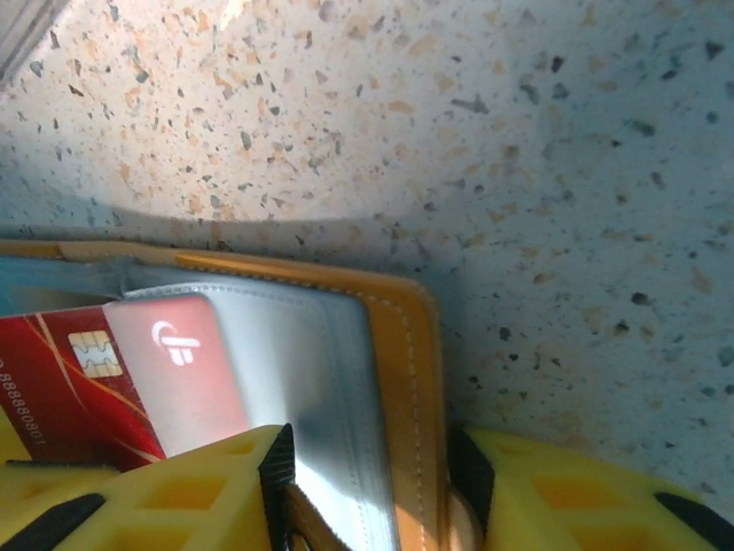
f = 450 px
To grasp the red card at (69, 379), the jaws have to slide left.
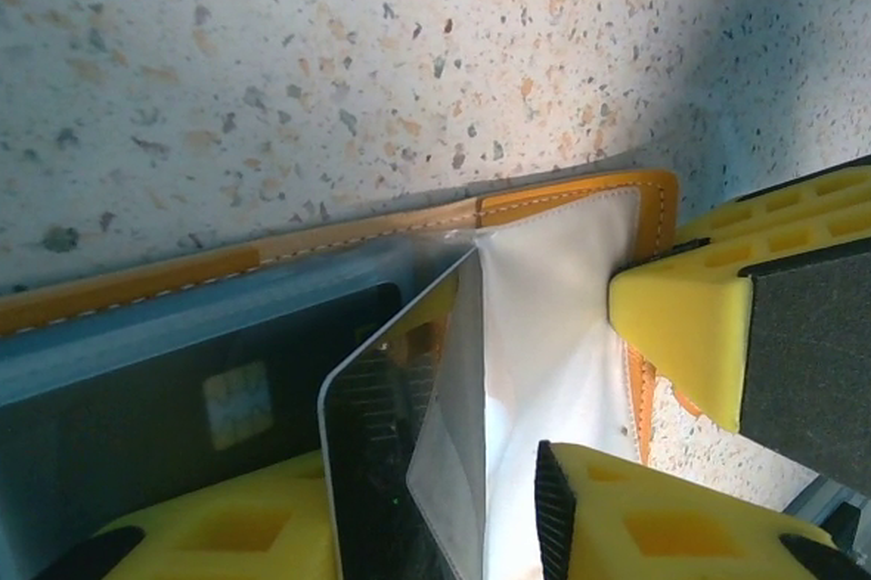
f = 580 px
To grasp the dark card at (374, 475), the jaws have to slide left.
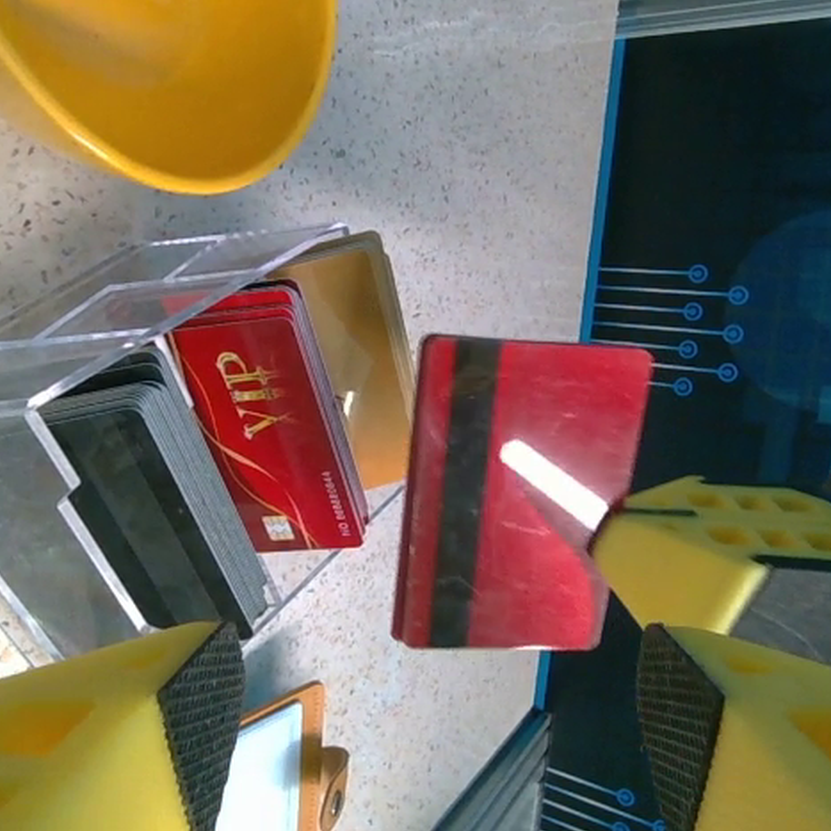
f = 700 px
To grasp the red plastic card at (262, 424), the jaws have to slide left.
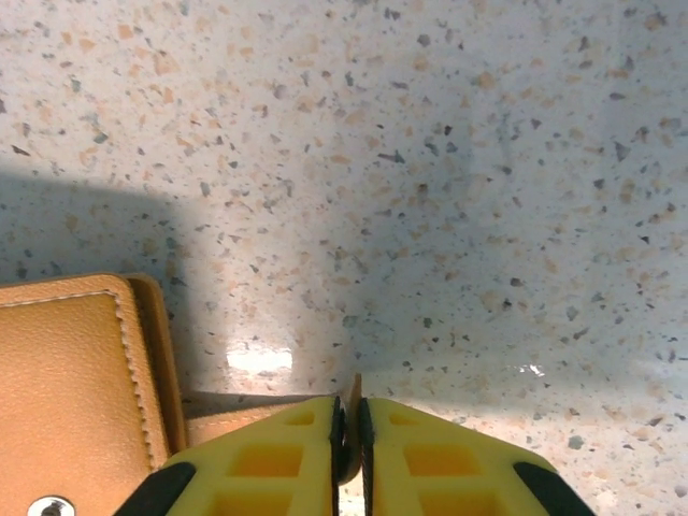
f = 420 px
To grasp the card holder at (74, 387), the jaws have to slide left.
